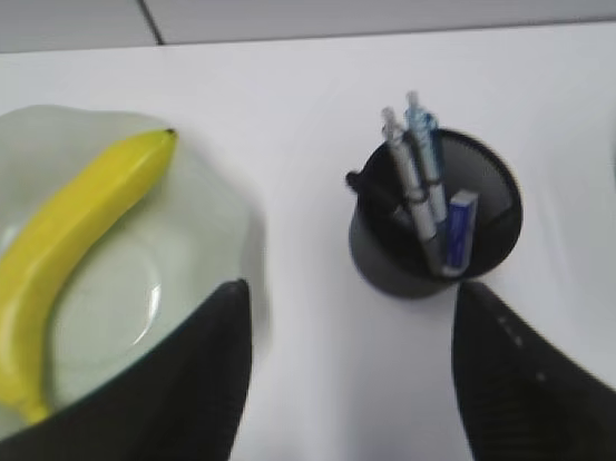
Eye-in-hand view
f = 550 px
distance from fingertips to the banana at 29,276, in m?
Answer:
0.259
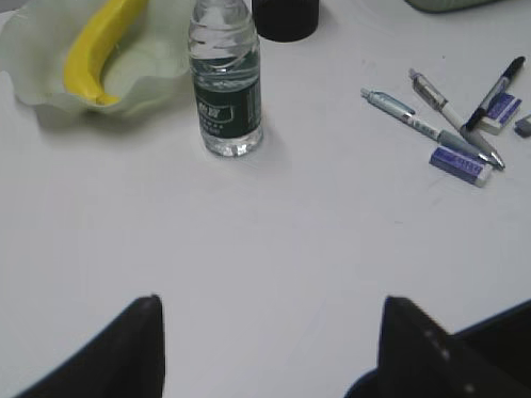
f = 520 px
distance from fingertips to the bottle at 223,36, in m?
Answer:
0.317
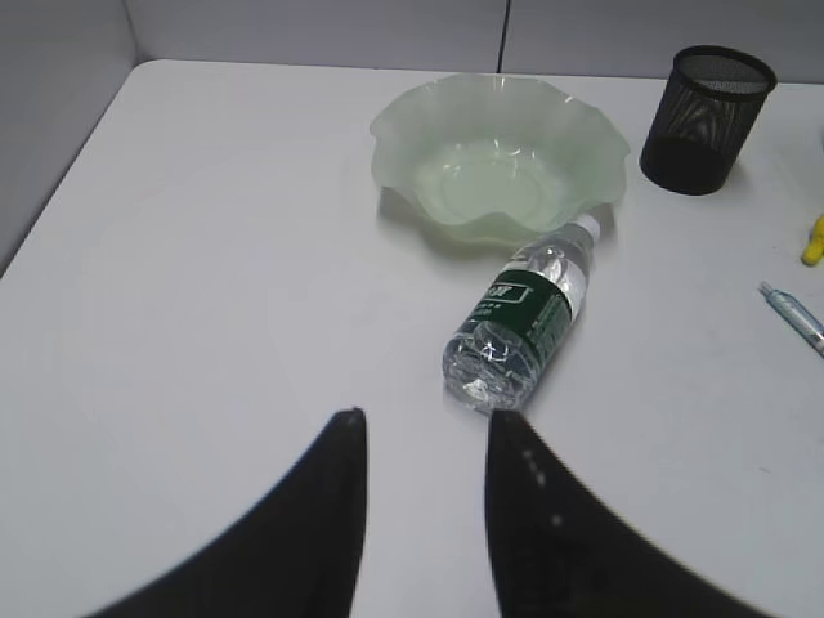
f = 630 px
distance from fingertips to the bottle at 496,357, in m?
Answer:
0.264
